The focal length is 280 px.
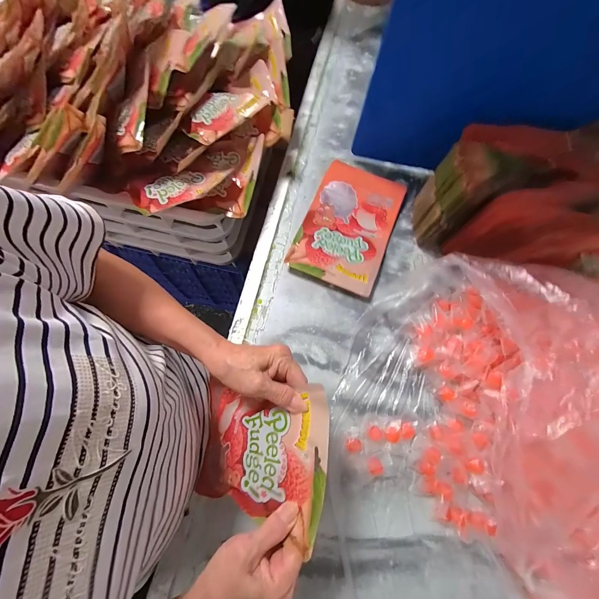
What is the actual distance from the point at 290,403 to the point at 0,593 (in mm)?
220

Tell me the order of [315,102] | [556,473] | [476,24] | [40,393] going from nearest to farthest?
1. [40,393]
2. [556,473]
3. [476,24]
4. [315,102]

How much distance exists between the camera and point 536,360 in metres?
0.38

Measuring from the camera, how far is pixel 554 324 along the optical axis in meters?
0.39

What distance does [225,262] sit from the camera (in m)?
0.66

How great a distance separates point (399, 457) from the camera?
41.7 cm

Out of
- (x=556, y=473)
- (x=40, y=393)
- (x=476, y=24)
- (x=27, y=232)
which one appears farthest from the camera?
(x=476, y=24)

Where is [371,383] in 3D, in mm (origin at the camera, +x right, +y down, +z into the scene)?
(113, 133, 441)

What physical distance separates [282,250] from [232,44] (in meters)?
0.43

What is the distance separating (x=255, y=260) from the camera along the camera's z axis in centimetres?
49.7

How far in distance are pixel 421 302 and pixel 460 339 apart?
3.26 inches

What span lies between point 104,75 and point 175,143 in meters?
0.12

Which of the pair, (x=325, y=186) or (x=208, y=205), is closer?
(x=208, y=205)

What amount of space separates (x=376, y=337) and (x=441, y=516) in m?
0.26

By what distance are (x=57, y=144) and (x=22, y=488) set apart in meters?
0.46

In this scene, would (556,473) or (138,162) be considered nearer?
(556,473)

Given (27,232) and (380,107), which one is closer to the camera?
(27,232)

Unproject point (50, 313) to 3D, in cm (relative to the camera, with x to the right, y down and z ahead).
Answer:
(-18.4, 1.0, 20.7)

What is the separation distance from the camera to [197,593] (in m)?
0.26

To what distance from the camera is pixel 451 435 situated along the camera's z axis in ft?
1.32

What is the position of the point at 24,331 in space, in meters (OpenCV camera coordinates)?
(-0.177, 0.021, 0.181)

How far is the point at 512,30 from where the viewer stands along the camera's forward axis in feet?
1.41

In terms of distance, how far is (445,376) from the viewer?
432 mm
